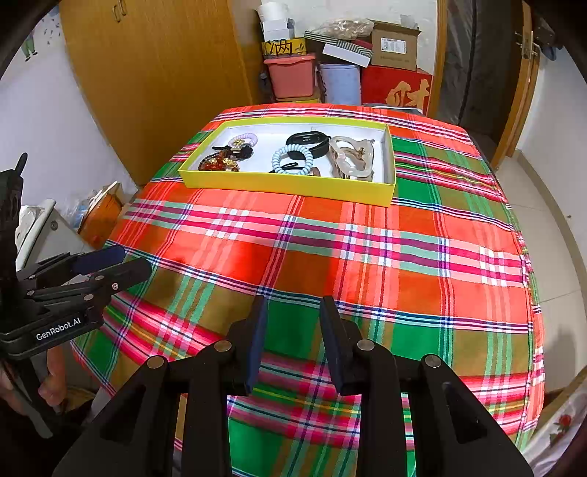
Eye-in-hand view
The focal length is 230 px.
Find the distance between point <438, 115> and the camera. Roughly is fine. about 1.26 m
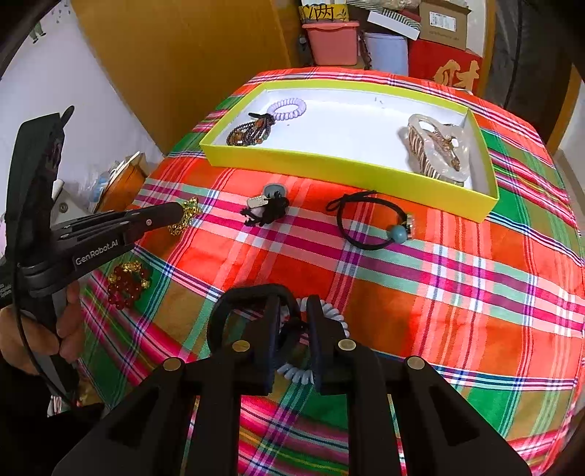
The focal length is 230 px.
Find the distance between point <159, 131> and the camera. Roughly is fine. about 0.89 m
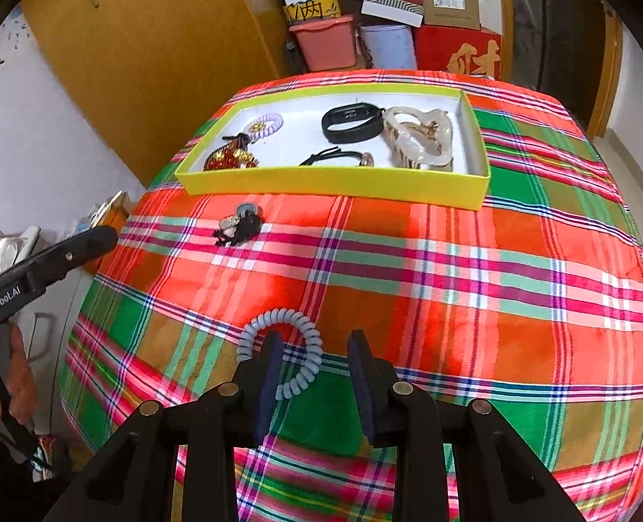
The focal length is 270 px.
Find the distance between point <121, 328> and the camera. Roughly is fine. about 0.19 m
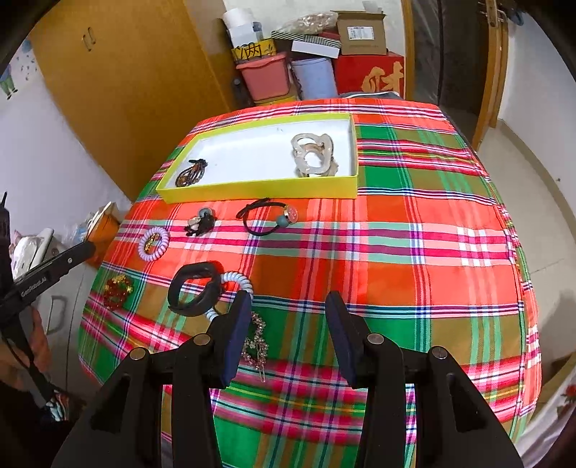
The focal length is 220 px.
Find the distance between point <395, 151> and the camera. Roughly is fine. about 0.27 m
